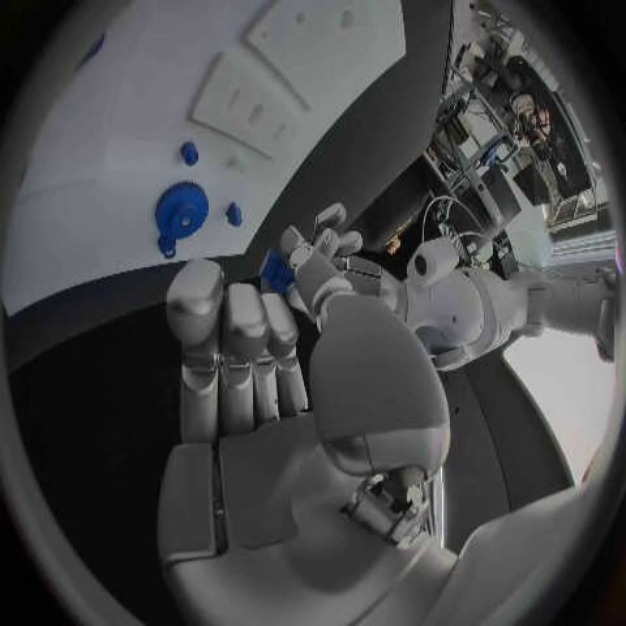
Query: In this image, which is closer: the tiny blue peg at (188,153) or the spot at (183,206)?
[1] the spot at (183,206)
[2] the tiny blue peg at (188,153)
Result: [2] the tiny blue peg at (188,153)
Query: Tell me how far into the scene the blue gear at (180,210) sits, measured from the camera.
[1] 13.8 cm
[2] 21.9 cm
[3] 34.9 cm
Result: [1] 13.8 cm
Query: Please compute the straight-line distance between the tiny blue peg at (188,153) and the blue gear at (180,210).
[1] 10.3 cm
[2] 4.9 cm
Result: [2] 4.9 cm
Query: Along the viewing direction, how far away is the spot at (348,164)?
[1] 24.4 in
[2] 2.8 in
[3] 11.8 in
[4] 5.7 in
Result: [3] 11.8 in
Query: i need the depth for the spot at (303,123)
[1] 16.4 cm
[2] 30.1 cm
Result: [1] 16.4 cm
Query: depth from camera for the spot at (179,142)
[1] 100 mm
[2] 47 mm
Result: [1] 100 mm
